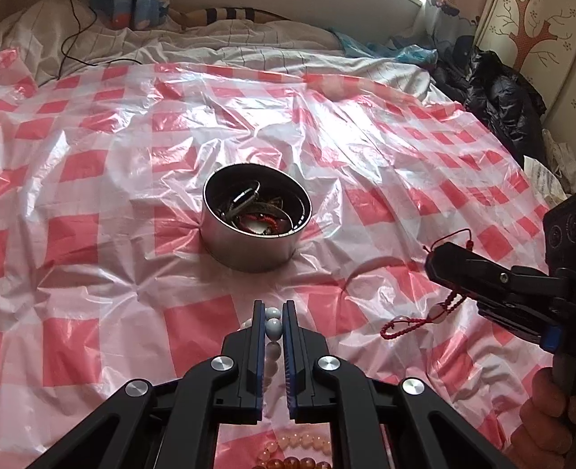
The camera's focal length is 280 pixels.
From the viewpoint of this photo, the point at (317, 52) is 30in away.
Looking through the camera, the point at (149, 104) is about 15in away.
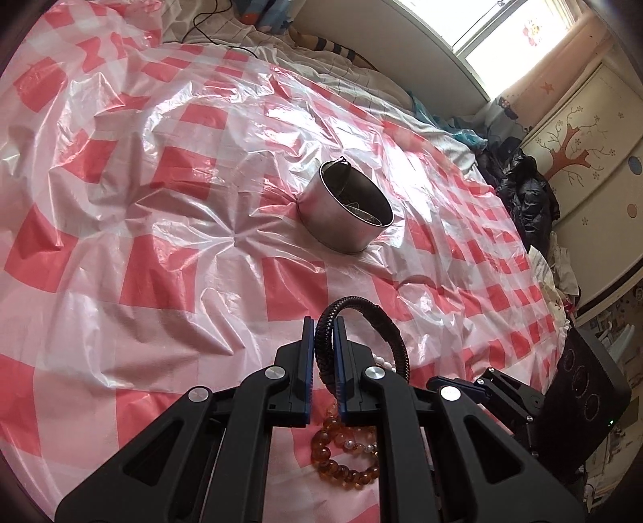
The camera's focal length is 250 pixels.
From the viewpoint of this photo, the point at (190, 256) is 7in away.
Looking through the camera, the point at (471, 135) is about 37in away.
